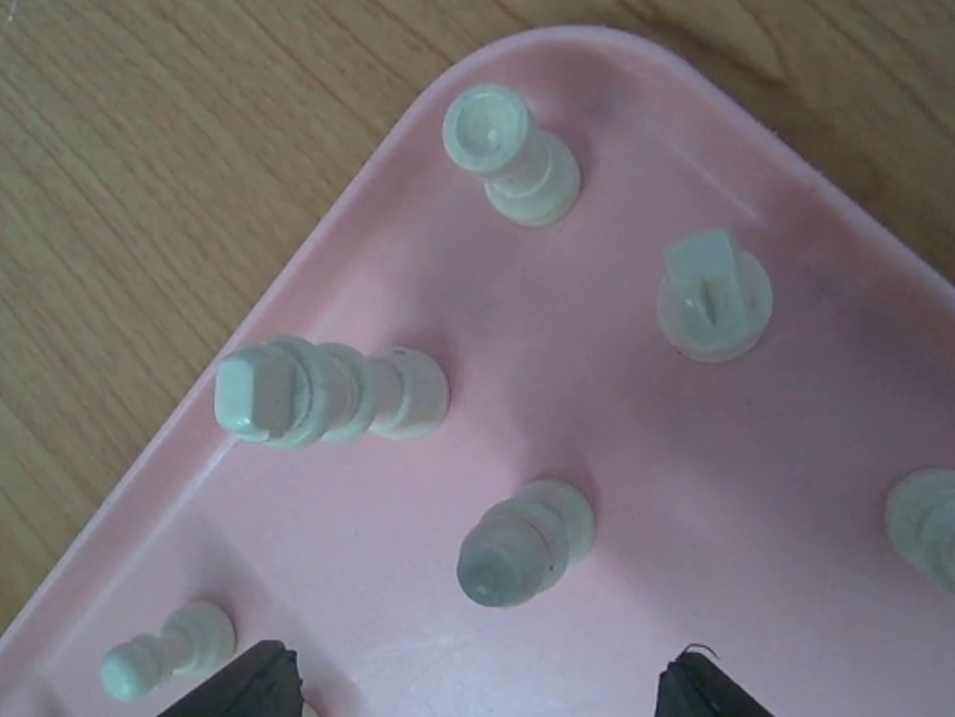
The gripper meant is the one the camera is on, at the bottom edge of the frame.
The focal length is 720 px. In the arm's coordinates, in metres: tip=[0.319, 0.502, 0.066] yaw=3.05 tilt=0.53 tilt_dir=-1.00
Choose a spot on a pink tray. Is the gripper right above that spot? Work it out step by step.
Pink tray: at (739, 479)
Spot straight below the gripper: (565, 603)
Error right in the picture ~ 0.031 m
Error up in the picture ~ 0.024 m
Picture right, in the arm's axes = (cos(yaw), sin(yaw)) = (cos(3.05), sin(3.05)) = (-0.996, 0.091)
Picture up, in the arm's axes = (-sin(yaw), cos(yaw)) = (-0.091, -0.996)
Move = error right * picture right + error up * picture up = 0.031 * (-0.996, 0.091) + 0.024 * (-0.091, -0.996) = (-0.033, -0.021) m
Target = tip + move = (0.319, 0.502) + (-0.033, -0.021) = (0.286, 0.481) m
Length of the move = sqrt((-0.033)**2 + (-0.021)**2) = 0.039 m
Lined up (within 0.02 m)? 0.039 >= 0.02, so no
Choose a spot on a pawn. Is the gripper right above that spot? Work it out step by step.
Pawn: at (193, 644)
Spot straight below the gripper: (565, 603)
Error right in the picture ~ -0.078 m
Error up in the picture ~ -0.014 m
Picture right, in the arm's axes = (cos(yaw), sin(yaw)) = (cos(3.05), sin(3.05)) = (-0.996, 0.091)
Picture up, in the arm's axes = (-sin(yaw), cos(yaw)) = (-0.091, -0.996)
Move = error right * picture right + error up * picture up = -0.078 * (-0.996, 0.091) + (-0.014) * (-0.091, -0.996) = (0.079, 0.007) m
Target = tip + move = (0.319, 0.502) + (0.079, 0.007) = (0.398, 0.509) m
Length of the move = sqrt(0.079**2 + 0.007**2) = 0.079 m
Lined up (within 0.02 m)? 0.079 >= 0.02, so no
